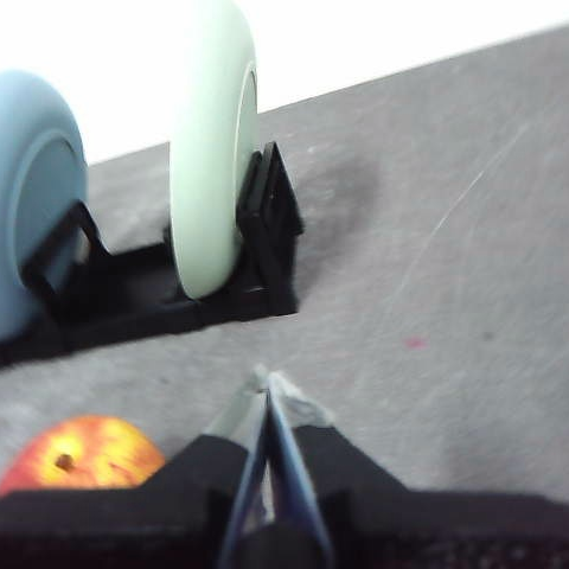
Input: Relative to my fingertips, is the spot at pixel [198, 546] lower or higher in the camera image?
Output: The spot at pixel [198, 546] is lower in the camera image.
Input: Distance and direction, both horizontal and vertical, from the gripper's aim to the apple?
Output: Adjust 7.5 cm left and 7.4 cm down.
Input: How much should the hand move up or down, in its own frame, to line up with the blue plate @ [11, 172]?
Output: Nudge it 1.5 cm up.
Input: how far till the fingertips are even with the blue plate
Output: About 22.3 cm along the axis.
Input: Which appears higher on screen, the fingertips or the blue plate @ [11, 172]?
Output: The blue plate @ [11, 172] is higher in the image.
